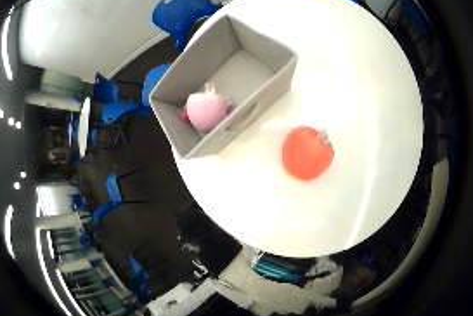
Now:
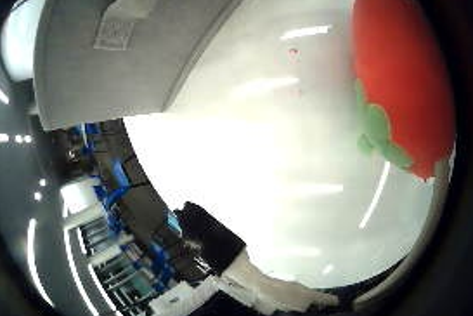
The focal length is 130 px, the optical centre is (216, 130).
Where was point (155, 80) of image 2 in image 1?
[221, 144]
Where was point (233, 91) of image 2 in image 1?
[249, 152]
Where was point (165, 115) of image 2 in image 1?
[214, 155]
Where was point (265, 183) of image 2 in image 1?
[258, 185]
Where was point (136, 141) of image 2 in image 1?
[183, 165]
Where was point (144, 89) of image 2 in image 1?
[217, 147]
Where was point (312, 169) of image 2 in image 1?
[273, 180]
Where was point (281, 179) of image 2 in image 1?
[263, 183]
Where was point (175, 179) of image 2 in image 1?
[212, 187]
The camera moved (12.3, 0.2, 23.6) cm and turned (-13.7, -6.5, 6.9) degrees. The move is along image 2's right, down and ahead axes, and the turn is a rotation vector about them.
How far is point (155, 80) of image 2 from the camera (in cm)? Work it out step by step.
In image 1: (221, 144)
Lens distortion: too large to triangulate
Estimated depth ≈ 13.0 cm
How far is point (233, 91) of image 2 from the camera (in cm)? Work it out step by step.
In image 1: (249, 152)
Lens distortion: small
Corrected for the turn = (249, 152) rotated by (13.7, 6.5, -6.9) degrees = (266, 116)
Disparity in x = 266 − 233 = 33 px
Pixels from centre = 266 − 216 = 50 px
Depth = (focal length × move right − pixels from centre × move ahead) ÷ disparity = (130 × 12.3 − 50 × 23.6) ÷ 33 = (1599 − 1180) ÷ 33 = 419 ÷ 33 = 12.7 cm
